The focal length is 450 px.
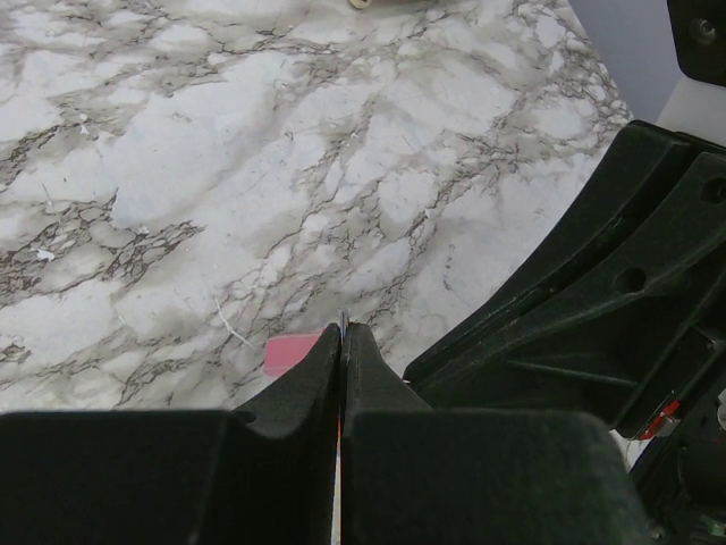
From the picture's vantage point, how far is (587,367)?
6.13 inches

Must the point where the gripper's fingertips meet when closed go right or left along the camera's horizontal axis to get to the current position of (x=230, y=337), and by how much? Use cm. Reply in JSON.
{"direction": "left", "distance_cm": 8.4}

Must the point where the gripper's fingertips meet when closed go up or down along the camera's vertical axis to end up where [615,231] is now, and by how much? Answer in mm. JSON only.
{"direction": "up", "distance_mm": 34}

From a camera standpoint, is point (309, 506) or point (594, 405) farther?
point (594, 405)

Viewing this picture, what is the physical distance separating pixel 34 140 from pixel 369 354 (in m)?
0.283

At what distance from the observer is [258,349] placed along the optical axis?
11.87 inches

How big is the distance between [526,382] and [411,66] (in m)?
0.357

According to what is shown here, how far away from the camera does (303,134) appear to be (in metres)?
0.355

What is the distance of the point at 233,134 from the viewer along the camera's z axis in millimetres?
330

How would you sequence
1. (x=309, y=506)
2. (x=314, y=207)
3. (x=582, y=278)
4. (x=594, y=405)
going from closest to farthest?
(x=309, y=506)
(x=582, y=278)
(x=594, y=405)
(x=314, y=207)

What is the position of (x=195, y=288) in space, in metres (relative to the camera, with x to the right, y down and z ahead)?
(-0.113, 0.007, 0.293)

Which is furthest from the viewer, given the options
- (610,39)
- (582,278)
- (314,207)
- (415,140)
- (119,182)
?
(610,39)

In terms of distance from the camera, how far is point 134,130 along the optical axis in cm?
30.0

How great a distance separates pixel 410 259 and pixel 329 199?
83 millimetres

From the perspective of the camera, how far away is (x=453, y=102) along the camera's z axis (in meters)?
0.436

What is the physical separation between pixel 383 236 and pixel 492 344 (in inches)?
8.96

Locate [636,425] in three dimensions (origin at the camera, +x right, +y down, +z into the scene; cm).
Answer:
(9.8, 5.3, 16.0)

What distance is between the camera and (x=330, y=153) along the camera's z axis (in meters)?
0.362

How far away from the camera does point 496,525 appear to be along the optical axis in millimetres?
29

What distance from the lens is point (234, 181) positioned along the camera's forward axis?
32.2cm

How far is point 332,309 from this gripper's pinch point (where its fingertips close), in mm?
183

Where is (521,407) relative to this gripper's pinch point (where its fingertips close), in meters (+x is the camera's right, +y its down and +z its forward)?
(0.064, 0.029, 0.014)

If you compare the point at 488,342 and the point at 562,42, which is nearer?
the point at 488,342

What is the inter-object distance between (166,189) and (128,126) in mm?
49

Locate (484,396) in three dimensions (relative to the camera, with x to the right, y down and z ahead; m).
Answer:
(0.042, 0.042, 0.157)

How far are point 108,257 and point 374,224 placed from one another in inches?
7.57

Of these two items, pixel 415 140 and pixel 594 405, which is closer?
pixel 594 405
